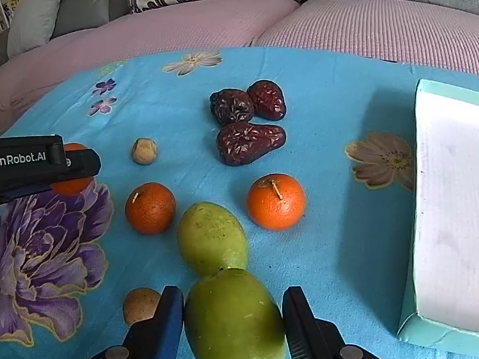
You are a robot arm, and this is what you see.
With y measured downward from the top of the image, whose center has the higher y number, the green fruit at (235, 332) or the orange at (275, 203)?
The green fruit
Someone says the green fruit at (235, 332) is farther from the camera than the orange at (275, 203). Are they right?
No
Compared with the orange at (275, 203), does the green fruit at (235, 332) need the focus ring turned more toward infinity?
No
